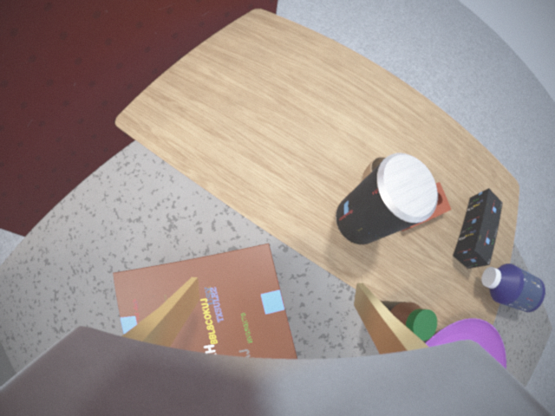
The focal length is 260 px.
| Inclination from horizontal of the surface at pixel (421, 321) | 1° |
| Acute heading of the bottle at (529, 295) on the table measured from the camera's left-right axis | 20° |
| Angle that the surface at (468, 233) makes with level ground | 90° |
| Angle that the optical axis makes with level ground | 72° |
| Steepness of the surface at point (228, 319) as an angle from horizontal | 0° |
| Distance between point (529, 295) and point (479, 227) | 15.8 cm |
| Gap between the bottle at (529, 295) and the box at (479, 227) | 1.8 cm |
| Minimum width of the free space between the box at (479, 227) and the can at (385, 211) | 13.2 cm |
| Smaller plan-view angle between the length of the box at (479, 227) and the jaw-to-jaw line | 57° |
